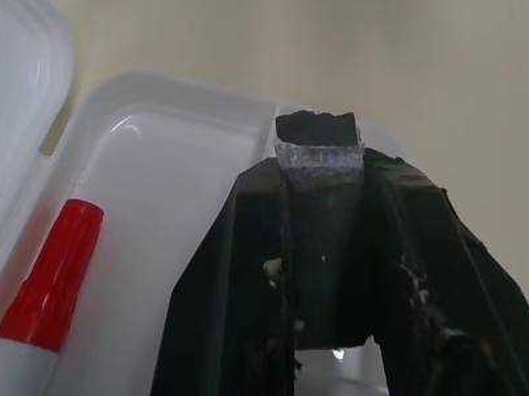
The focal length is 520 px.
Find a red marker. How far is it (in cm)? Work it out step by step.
Location: (32, 333)
Opposite edges: (4, 315), (63, 339)
Size in pixels = sqrt((63 - 4)**2 + (339 - 315)**2) = 64 px
True size ~ 1.4 cm
Depth = focal length * true size / size in pixels = 520 * 1.4 / 64 = 11.4 cm
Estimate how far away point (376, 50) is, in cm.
17.3
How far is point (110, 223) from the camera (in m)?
0.14
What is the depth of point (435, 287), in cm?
6.1
